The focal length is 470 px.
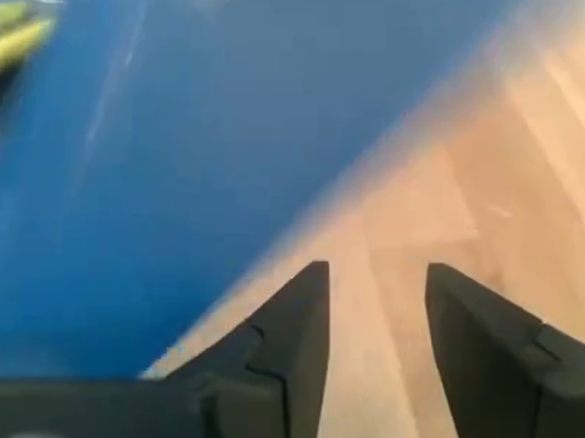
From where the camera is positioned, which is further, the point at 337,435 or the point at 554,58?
the point at 554,58

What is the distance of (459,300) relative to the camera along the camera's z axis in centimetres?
8.2

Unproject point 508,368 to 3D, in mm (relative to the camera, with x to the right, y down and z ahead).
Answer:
(31, 21, 64)

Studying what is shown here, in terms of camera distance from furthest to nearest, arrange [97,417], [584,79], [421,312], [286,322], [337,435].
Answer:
[584,79], [421,312], [337,435], [286,322], [97,417]

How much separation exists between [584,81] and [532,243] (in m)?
0.128

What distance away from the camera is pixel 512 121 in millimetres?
217

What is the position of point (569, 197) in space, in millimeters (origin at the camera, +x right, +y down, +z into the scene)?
(121, -9, 190)

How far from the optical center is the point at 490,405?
70 millimetres

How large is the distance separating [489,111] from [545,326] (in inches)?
6.87

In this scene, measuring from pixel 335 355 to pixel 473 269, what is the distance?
0.062 meters

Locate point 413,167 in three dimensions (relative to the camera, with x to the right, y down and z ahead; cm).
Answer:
(5.2, -2.2, 19.4)

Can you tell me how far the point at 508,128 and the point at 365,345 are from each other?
0.438 feet

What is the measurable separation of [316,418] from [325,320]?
18mm

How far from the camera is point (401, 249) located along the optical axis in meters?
0.170

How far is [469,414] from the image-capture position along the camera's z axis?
7.9 cm

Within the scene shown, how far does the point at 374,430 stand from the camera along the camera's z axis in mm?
133

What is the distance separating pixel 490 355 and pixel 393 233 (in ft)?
0.348

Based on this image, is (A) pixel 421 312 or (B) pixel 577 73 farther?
(B) pixel 577 73

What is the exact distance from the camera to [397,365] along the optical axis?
145mm

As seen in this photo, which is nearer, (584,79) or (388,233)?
(388,233)

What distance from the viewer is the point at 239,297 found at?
15.8cm

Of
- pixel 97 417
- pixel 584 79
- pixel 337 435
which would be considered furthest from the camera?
pixel 584 79

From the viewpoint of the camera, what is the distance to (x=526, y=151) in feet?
0.675
